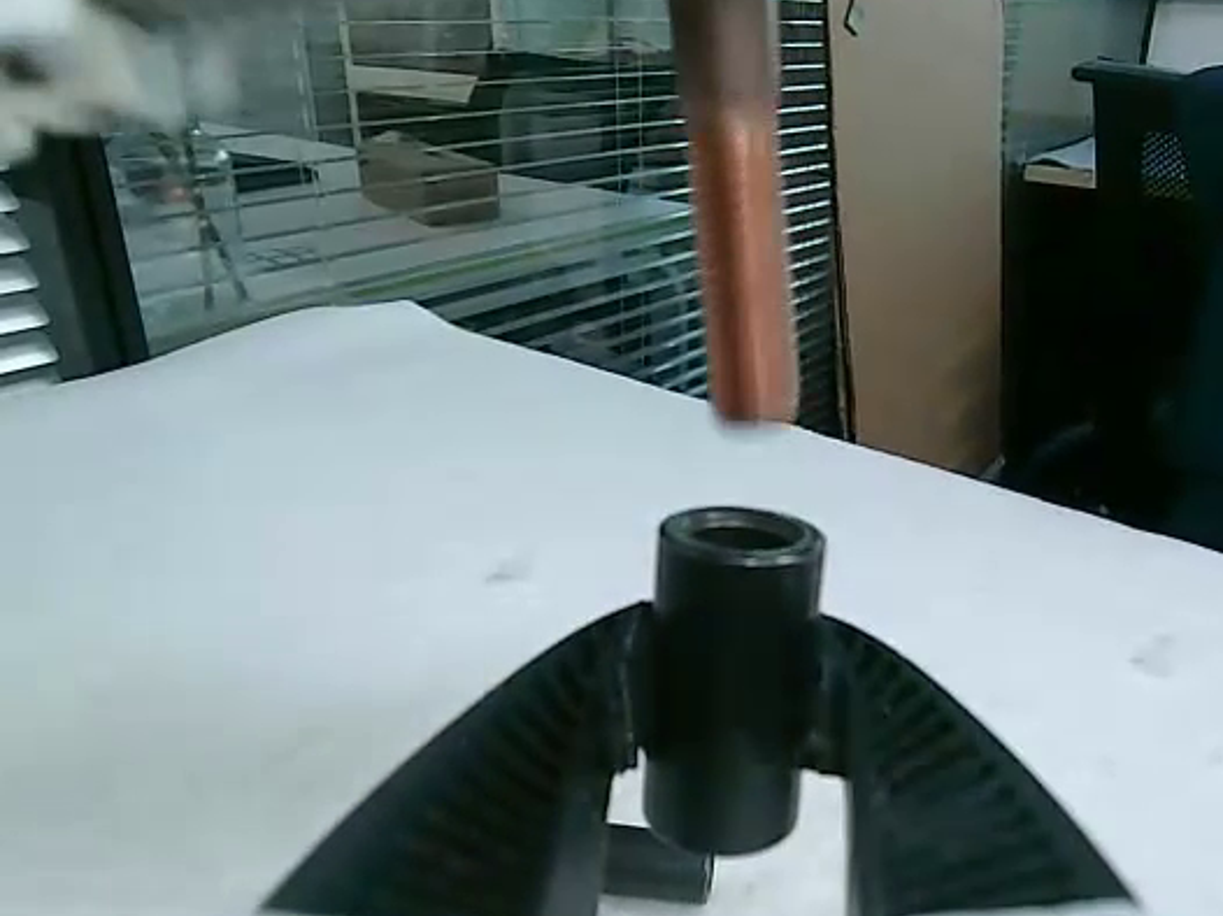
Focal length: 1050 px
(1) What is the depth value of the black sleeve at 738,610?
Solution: 0.118 m
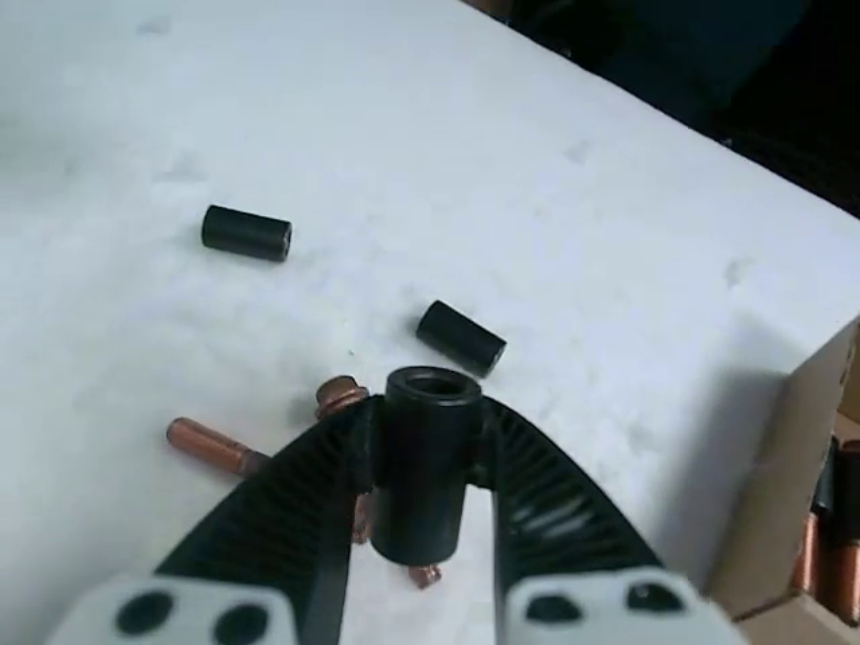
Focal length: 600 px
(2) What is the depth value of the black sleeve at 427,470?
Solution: 0.119 m
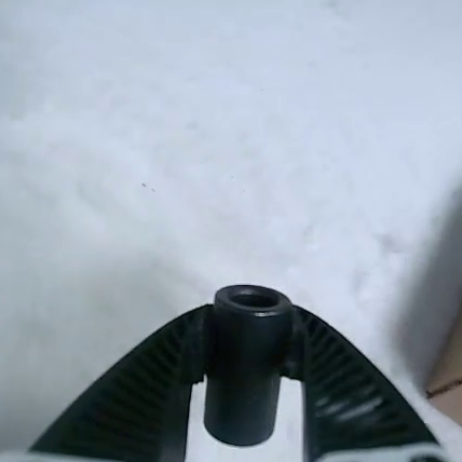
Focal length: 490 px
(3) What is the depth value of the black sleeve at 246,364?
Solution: 0.120 m
